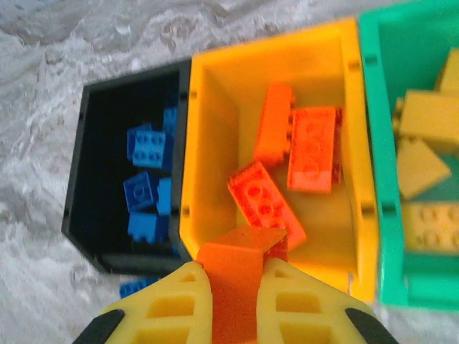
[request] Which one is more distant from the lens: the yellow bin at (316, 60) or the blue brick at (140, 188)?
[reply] blue brick
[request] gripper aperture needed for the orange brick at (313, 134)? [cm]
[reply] 3.1
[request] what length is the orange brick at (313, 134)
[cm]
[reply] 6.5
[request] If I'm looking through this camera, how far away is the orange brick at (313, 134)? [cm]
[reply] 21.5
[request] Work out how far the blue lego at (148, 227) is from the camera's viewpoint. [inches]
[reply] 10.2
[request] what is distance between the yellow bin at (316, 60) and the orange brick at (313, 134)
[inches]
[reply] 2.1
